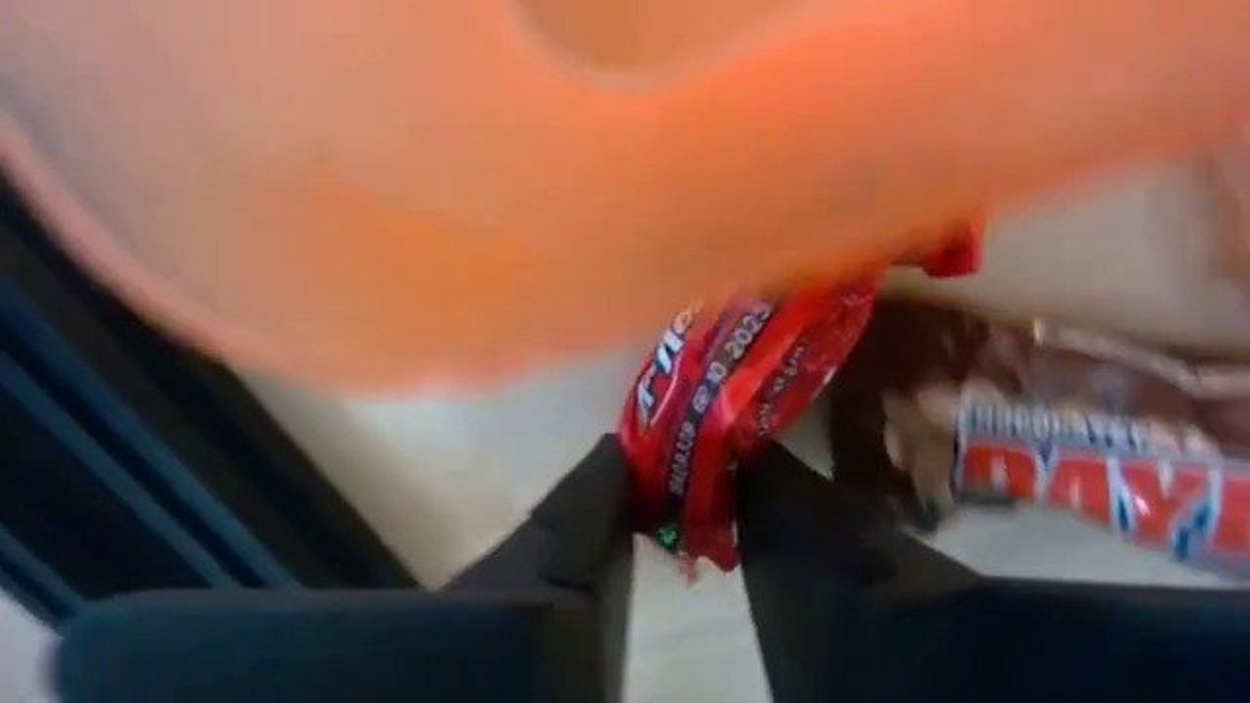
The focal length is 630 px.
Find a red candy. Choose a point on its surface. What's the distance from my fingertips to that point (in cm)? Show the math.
Where the fingertips would meet: at (688, 467), depth ≈ 11.0 cm
Red candy: at (727, 399), depth ≈ 8.0 cm
Forward = object depth - fingertip depth = 8.0 - 11.0 = -3.0 cm
Right of the fingertips ≈ 0.2 cm
Down from the fingertips ≈ -1.4 cm
Straight-line distance = √(forward² + right² + down²) = √((-3.0)² + 0.2² + (-1.4)²) = 3.3 cm
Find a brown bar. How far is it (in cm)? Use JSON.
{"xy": [1084, 469], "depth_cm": 8.0}
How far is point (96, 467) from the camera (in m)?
0.119
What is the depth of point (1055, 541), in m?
0.111
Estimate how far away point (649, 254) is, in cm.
9.3
